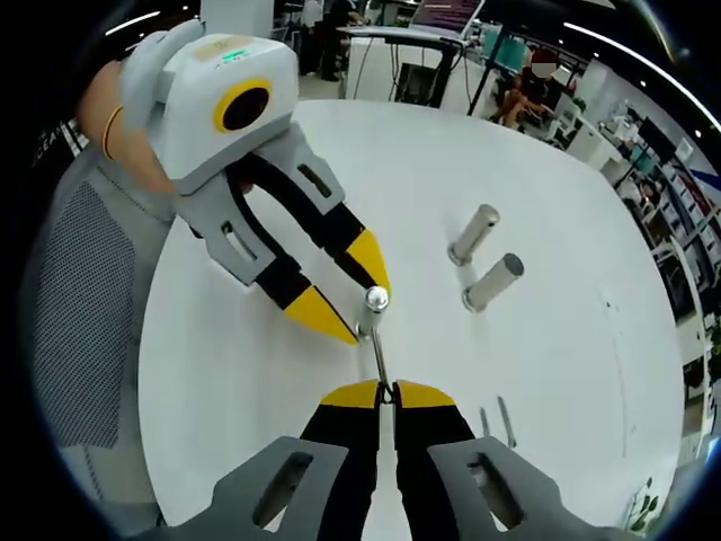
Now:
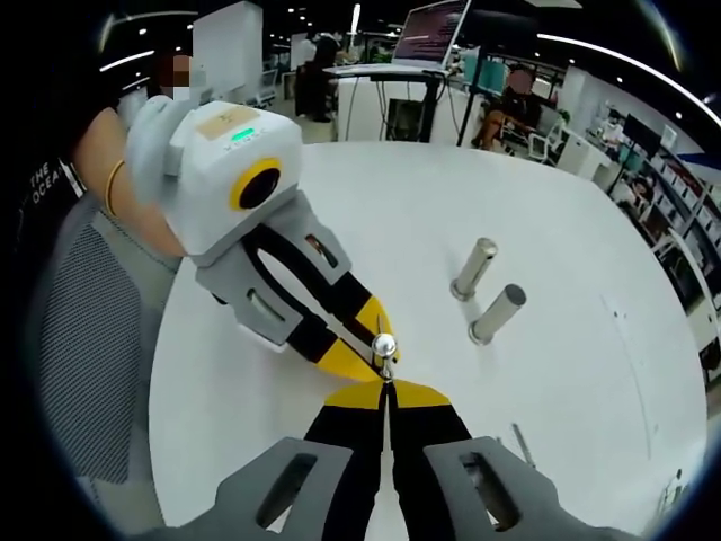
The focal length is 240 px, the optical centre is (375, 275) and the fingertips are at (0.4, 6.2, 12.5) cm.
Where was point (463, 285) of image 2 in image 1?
[461, 250]
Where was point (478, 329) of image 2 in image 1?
[472, 295]
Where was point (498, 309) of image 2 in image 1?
[494, 277]
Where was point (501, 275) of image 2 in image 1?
[500, 245]
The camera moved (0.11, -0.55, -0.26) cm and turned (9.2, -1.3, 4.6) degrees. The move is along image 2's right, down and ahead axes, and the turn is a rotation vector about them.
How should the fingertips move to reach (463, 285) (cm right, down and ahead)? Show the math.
Same point in image 1: (461, 250)
Lens distortion: small
Corrected for the turn = (461, 250) rotated by (-9.2, 1.3, -4.6) degrees = (466, 282)
Shift in x = 466 − 463 = 3 px, too small to triangulate
Depth ≈ 21.2 cm
Right of the camera ≈ 8.2 cm
Down from the camera ≈ 1.0 cm
From the fingertips = (right, down, depth) − fingertips = (8.2, 1.0, 21.2) − (0.4, 6.2, 12.5) = (7.8, -5.2, 8.7) cm
Would the fingertips close on that exact spot? no
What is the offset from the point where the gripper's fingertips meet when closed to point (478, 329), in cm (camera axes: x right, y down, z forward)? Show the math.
Same point in image 1: (472, 295)
Lens distortion: small
Corrected for the turn = (472, 295) rotated by (-9.2, 1.3, -4.6) degrees = (484, 327)
Shift in x = 484 − 478 = 6 px, too small to triangulate
Depth ≈ 18.8 cm
Right of the camera ≈ 8.8 cm
Down from the camera ≈ 4.6 cm
From the fingertips = (right, down, depth) − fingertips = (8.8, 4.6, 18.8) − (0.4, 6.2, 12.5) = (8.4, -1.6, 6.3) cm
Would the fingertips close on that exact spot? no
